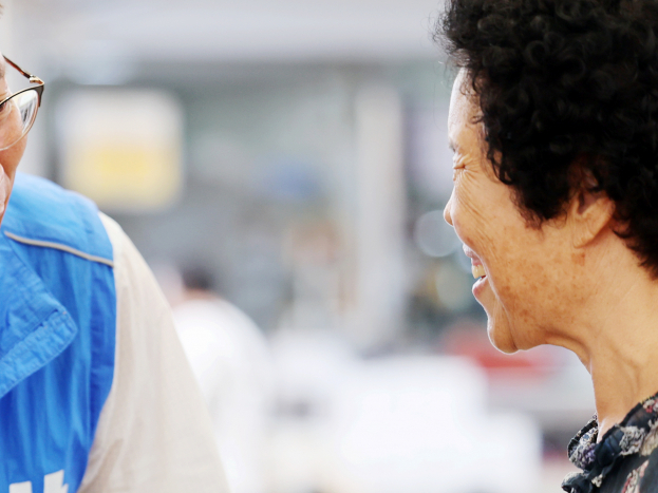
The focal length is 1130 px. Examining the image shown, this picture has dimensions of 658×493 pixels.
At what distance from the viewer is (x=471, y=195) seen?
1213mm

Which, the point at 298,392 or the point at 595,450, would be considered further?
the point at 298,392

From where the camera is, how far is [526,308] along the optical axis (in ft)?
3.98

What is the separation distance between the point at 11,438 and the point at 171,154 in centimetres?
512

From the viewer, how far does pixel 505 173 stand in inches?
45.8

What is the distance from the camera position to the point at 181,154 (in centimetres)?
679

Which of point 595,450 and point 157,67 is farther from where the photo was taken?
point 157,67

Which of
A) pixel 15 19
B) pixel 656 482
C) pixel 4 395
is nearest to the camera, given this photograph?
pixel 656 482

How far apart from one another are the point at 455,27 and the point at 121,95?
5233 millimetres

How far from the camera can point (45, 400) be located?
1373 mm

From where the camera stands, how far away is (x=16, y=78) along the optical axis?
8.00 feet

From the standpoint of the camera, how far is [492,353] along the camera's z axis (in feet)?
19.9

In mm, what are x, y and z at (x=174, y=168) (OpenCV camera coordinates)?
(-909, -461, 6626)

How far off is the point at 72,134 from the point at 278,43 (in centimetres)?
158

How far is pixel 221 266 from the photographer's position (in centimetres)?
690

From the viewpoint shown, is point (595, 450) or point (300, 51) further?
point (300, 51)

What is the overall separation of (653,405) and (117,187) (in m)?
5.31

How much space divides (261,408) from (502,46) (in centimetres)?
393

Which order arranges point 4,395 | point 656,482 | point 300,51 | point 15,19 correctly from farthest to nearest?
point 300,51, point 15,19, point 4,395, point 656,482

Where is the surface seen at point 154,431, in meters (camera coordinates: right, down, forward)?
(-0.23, 0.25, 1.49)

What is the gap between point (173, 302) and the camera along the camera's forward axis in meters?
5.10

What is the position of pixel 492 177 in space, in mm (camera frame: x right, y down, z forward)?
(168, -70, 1192)

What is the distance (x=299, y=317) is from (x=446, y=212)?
5415mm
